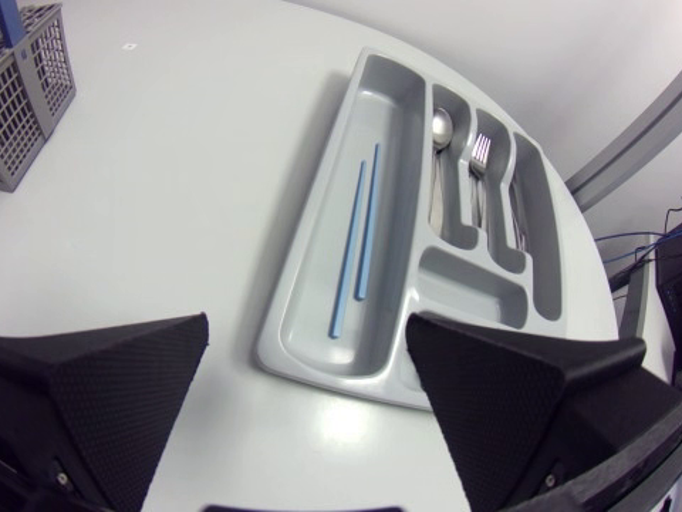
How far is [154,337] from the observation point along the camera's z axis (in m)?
0.071

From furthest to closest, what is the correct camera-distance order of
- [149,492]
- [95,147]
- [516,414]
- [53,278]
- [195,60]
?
1. [195,60]
2. [95,147]
3. [53,278]
4. [149,492]
5. [516,414]

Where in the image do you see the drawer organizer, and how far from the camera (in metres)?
(466,278), 0.269 metres

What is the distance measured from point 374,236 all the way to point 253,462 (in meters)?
0.204

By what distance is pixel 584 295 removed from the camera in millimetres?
380

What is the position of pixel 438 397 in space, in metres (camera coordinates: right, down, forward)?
(0.031, 0.044, 0.091)

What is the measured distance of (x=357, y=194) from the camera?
0.293m

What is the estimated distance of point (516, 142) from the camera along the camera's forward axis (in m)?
0.384

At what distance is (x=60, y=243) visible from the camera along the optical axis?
0.597ft

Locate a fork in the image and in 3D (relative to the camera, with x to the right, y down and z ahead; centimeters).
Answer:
(480, 154), at (18.6, -13.0, 38.1)

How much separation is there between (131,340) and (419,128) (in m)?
0.311

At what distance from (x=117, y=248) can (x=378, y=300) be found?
0.206 m

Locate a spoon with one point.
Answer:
(439, 131)

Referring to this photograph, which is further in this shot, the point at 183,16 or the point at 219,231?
the point at 183,16

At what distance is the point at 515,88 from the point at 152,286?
0.746 meters

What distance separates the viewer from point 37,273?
0.543 feet

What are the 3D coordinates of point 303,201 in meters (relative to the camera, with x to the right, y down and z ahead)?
(-0.032, -0.047, 0.274)

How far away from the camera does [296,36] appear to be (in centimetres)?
39.6

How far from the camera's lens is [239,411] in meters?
0.189

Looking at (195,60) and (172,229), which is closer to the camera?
(172,229)
